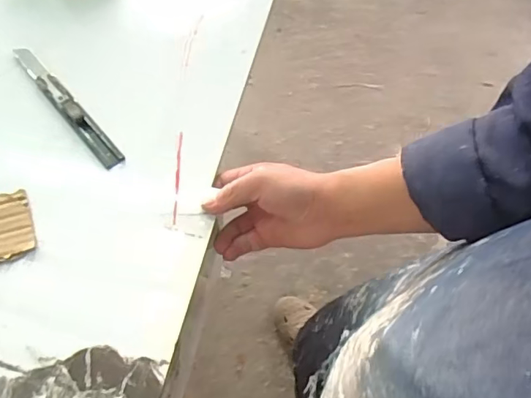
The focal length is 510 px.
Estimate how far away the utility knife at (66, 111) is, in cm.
52.1
